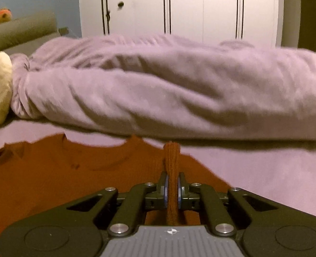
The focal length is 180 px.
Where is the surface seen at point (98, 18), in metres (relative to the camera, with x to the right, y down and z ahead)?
(-0.802, -1.441, 1.928)

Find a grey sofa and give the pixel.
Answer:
(19,34)

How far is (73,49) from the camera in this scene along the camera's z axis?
729mm

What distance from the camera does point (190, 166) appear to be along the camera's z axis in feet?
0.824

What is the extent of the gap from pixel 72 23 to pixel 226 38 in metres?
1.953

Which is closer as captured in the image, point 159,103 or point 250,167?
point 250,167

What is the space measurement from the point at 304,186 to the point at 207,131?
0.196 m

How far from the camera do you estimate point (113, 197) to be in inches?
3.26

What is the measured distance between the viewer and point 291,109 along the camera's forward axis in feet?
0.790

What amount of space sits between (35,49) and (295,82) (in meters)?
1.789

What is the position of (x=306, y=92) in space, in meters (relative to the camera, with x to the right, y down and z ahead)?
(0.258, -0.066, 0.228)

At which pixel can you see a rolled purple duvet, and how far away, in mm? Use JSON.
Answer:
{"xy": [181, 92], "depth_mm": 319}

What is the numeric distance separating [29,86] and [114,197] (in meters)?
0.575

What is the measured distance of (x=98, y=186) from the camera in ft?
0.809

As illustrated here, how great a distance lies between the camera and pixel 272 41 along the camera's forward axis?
59.57 inches

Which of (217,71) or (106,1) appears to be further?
(106,1)

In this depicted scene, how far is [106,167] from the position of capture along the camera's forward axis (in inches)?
11.19

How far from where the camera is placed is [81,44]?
740 millimetres
